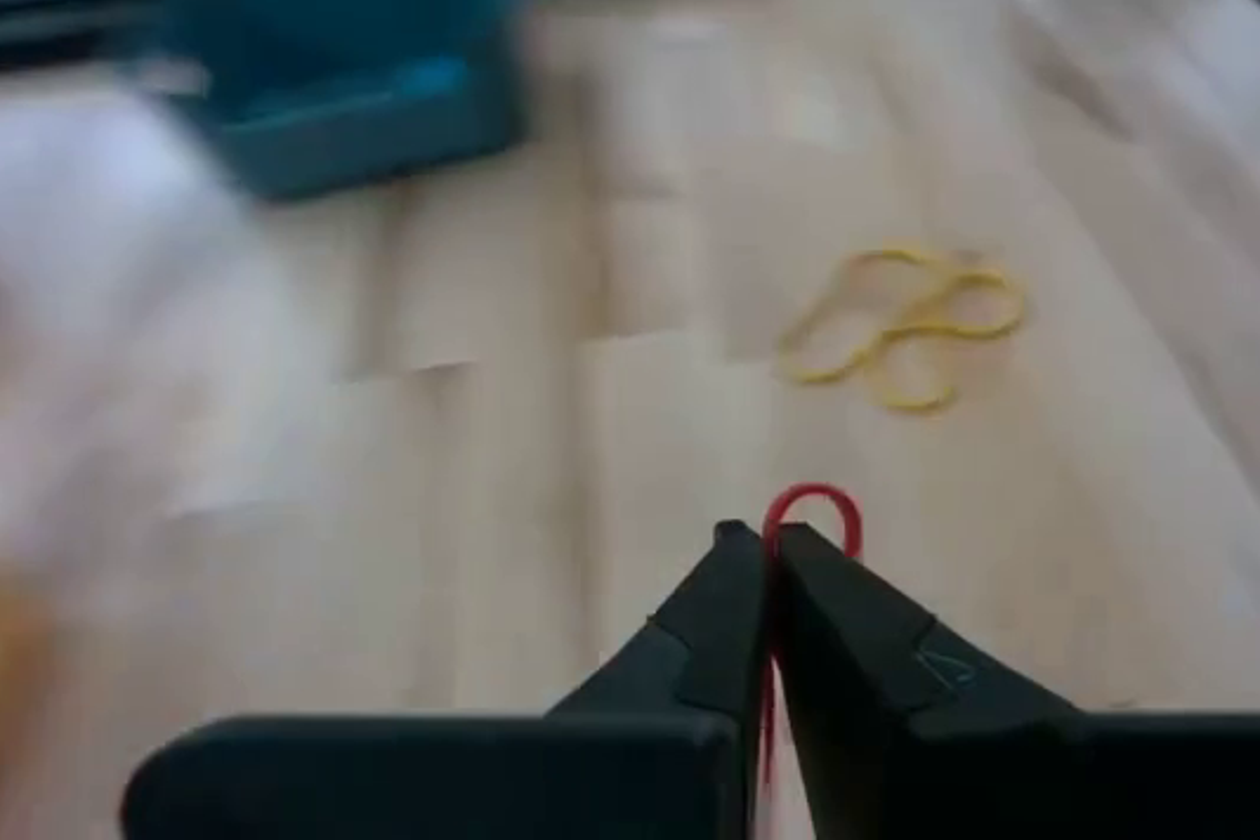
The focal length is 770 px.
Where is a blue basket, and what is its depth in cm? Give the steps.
Pixel: (423, 107)
Edge pixels: (159, 94), (522, 94)
Apparent size = 522 - 159 = 363 px
Physical size ~ 13.4 cm
Distance from the camera = focal length * physical size / apparent size = 770 * 13.4 / 363 = 28.4 cm
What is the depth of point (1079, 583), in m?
0.192
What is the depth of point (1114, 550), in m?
0.197
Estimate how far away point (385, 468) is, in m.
0.235
